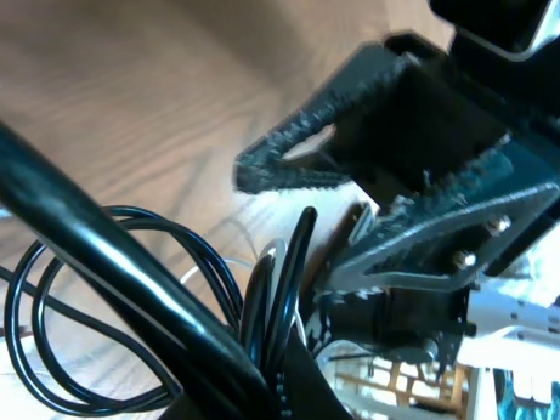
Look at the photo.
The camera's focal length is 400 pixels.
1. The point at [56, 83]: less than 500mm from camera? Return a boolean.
true
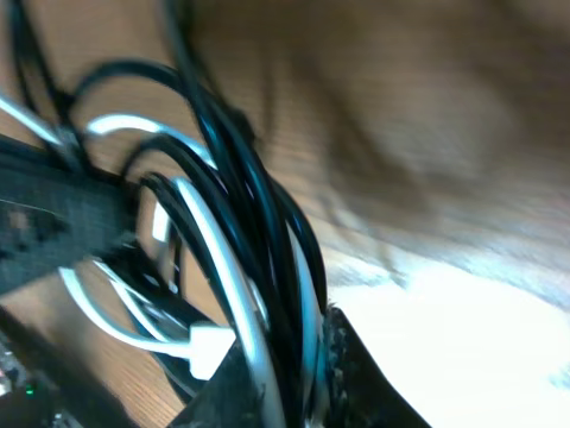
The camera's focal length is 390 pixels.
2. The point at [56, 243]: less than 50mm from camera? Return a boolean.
false
